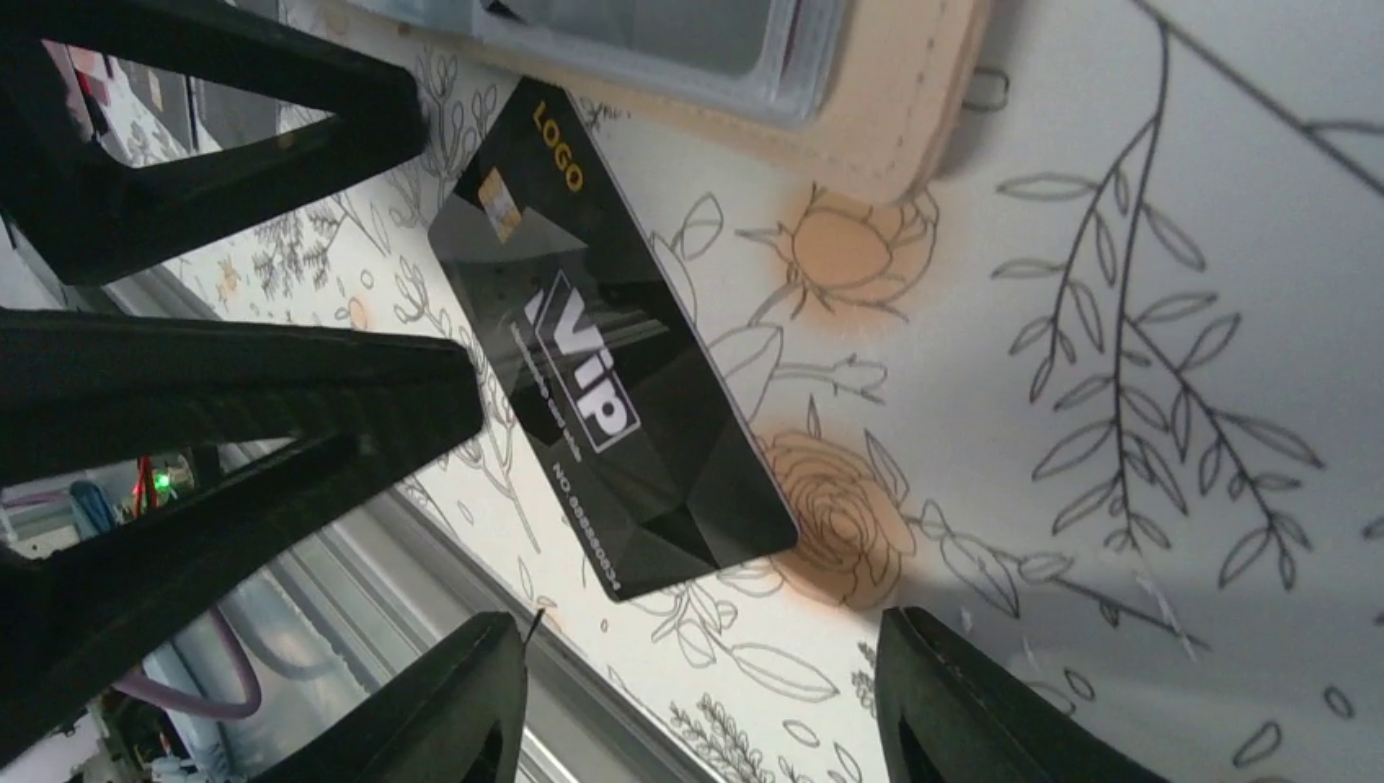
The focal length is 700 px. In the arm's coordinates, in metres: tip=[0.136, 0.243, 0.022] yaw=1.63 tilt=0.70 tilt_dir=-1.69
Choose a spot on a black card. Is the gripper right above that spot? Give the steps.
Black card: pixel (660, 482)
Spot straight below the gripper: (783, 588)
Offset right in the picture ≈ -0.024 m
Offset up in the picture ≈ 0.011 m
Picture right, in the arm's axes = (cos(yaw), sin(yaw)) = (cos(1.63), sin(1.63)) = (-0.059, 0.998)
Picture up, in the arm's axes = (-sin(yaw), cos(yaw)) = (-0.998, -0.059)
Move = offset right × picture right + offset up × picture up = -0.024 × (-0.059, 0.998) + 0.011 × (-0.998, -0.059) = (-0.010, -0.025) m
New position = tip + move = (0.136, 0.243) + (-0.010, -0.025) = (0.126, 0.218) m
Length of the move = √((-0.010)² + (-0.025)²) = 0.027 m
Lined up (within 0.02 m)? 0.027 ≥ 0.02, so no
